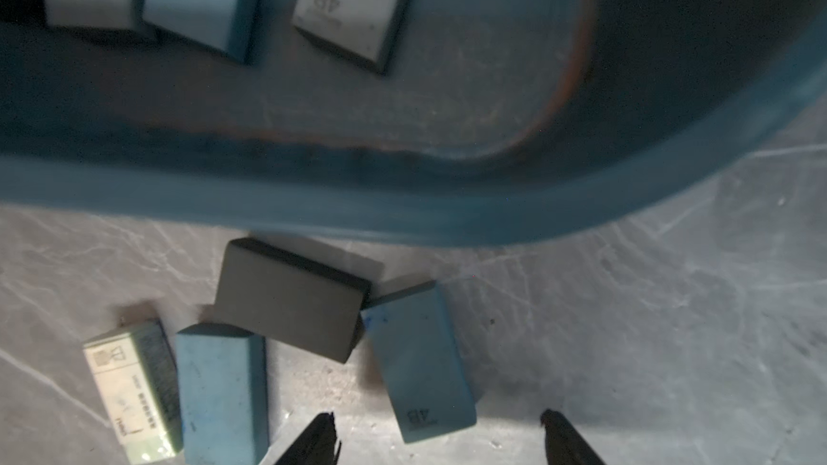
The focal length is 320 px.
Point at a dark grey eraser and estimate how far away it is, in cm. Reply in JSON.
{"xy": [289, 300], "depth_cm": 10.0}
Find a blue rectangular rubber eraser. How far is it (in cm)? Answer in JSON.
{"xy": [418, 360], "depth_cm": 9.9}
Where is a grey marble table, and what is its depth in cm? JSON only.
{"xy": [686, 365], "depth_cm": 10.5}
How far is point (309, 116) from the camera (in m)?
0.097
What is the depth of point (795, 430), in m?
0.106
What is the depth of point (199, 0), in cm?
8.6
